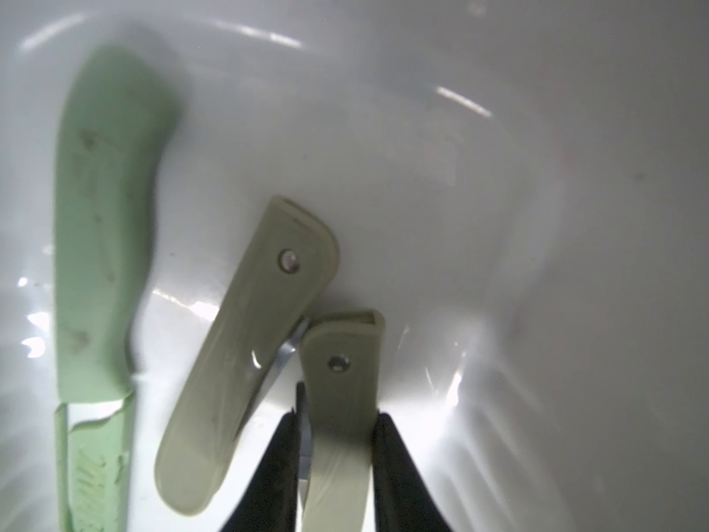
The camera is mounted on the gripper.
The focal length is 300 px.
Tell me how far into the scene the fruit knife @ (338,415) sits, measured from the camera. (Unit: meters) Around 0.087 m.
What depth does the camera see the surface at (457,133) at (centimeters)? Around 7.3 cm.
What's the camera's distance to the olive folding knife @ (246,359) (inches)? Around 3.3 in.
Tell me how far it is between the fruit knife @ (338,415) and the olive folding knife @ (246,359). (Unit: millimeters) Around 30 mm.
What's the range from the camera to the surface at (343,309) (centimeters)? Around 8.9 cm.
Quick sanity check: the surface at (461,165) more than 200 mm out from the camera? No.
